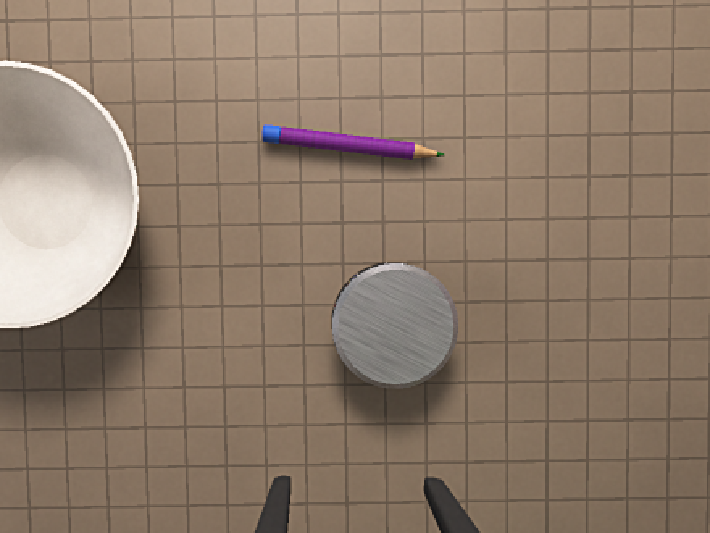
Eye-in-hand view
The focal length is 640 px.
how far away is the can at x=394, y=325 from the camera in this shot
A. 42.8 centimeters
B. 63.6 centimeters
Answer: A
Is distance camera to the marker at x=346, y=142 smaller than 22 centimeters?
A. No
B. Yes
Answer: A
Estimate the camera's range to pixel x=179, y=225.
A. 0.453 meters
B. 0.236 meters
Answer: A
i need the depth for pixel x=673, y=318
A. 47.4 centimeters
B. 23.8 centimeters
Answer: A
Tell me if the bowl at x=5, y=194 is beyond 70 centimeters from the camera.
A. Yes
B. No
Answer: B
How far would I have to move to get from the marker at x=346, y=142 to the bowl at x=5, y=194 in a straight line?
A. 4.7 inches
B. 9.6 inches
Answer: B
